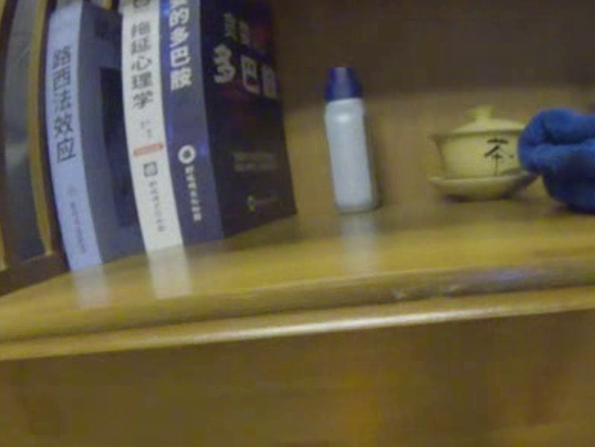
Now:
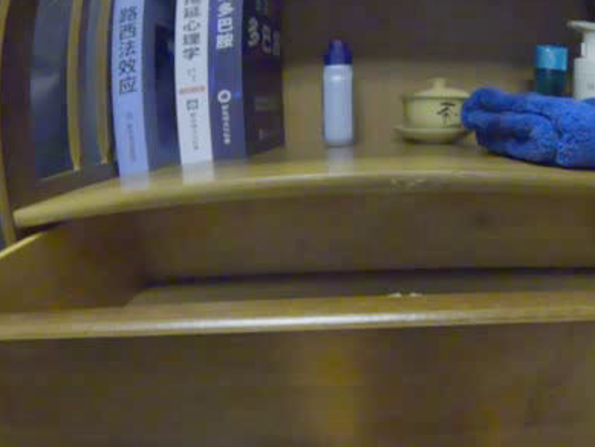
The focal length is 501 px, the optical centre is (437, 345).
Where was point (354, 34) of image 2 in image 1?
[364, 63]
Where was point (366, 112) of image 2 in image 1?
[391, 162]
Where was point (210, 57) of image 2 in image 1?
[165, 102]
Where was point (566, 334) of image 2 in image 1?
moved
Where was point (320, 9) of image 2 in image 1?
[321, 37]
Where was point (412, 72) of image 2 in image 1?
[445, 105]
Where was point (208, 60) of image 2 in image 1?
[164, 106]
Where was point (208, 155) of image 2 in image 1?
[177, 237]
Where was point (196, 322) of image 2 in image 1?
moved
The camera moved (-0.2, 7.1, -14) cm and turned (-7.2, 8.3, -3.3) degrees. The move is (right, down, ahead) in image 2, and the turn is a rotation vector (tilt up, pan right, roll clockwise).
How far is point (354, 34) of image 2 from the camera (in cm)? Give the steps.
Match in image 1: (364, 63)
Lens distortion: too large to triangulate
Depth: about 49.1 cm
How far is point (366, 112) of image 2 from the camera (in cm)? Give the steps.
Match in image 1: (391, 162)
Lens distortion: too large to triangulate
Depth: about 54.9 cm
